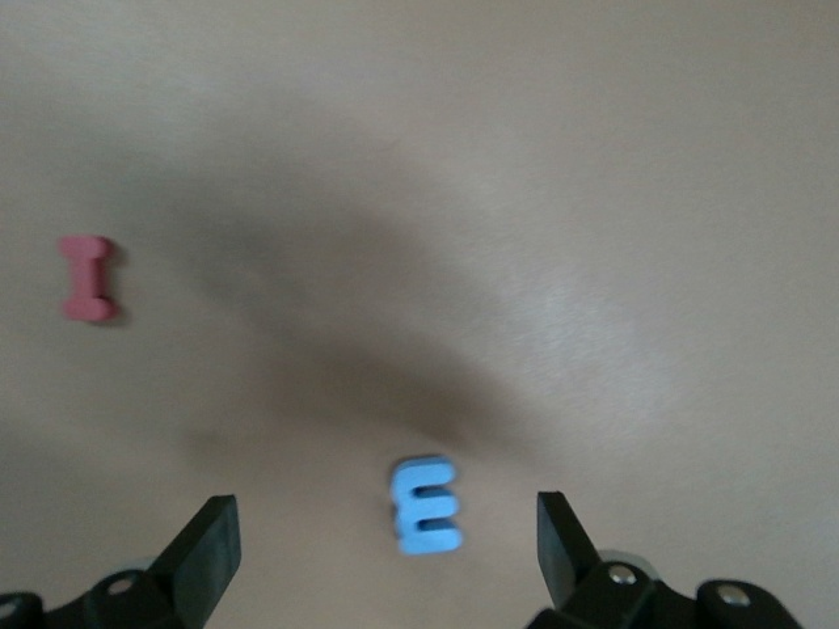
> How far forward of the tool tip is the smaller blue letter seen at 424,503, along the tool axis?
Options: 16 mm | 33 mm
33 mm
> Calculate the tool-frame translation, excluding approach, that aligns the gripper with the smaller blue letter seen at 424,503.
12 mm to the right, 18 mm down
